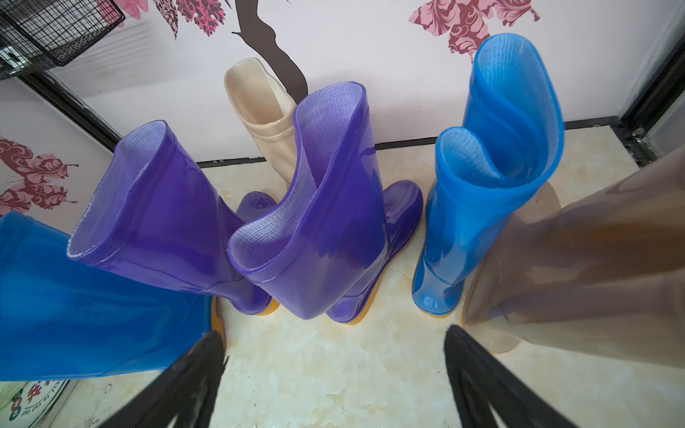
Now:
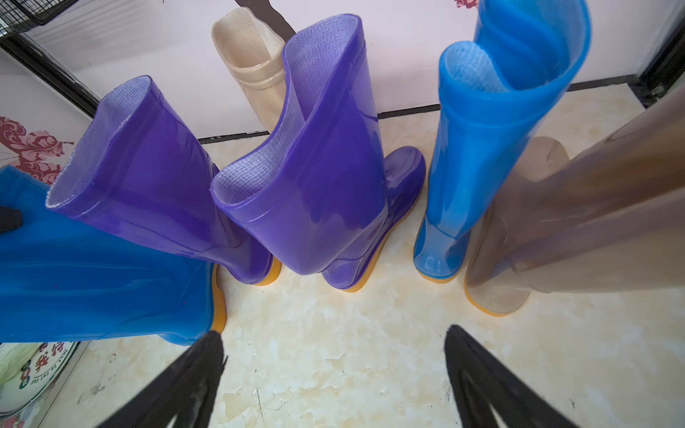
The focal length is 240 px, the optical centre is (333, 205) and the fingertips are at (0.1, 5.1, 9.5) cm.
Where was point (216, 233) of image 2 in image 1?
[220, 268]
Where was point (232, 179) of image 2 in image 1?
[247, 237]
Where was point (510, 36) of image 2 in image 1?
[498, 117]
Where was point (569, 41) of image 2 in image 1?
[547, 133]
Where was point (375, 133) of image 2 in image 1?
[374, 170]
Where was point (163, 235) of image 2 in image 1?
[172, 275]
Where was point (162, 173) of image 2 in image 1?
[174, 215]
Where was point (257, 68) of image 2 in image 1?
[269, 125]
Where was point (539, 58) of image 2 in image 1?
[523, 142]
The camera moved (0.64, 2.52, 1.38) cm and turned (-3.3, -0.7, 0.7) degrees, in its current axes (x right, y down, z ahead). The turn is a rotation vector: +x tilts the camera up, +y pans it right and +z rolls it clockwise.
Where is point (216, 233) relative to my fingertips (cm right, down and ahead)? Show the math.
In image 1: (220, 268)
Lens distortion: small, but non-square pixels can throw off triangulation
Depth by eye ≈ 28.2 cm
Right of the camera ≈ -13.7 cm
Down from the camera ≈ 3.0 cm
Offset = (right, down, depth) - fingertips = (-13.7, 3.0, 28.2) - (0.1, 5.1, 9.5) = (-13.8, -2.1, 18.7) cm
Between the fingers? no
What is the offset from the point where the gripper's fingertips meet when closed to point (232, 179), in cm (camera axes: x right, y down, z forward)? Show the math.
In image 1: (247, 237)
Lens distortion: small, but non-square pixels can throw off triangulation
Depth by eye ≈ 13.8 cm
Right of the camera = (x - centre x) · depth / focal length = (232 - 333) · 13.8 / 240 = -5.8 cm
Down from the camera = (y - centre y) · depth / focal length = (179 - 205) · 13.8 / 240 = -1.5 cm
Offset = (right, down, depth) - fingertips = (-5.8, -1.5, 13.8) - (0.1, 5.1, 9.5) = (-5.9, -6.6, 4.3) cm
Between the fingers? no
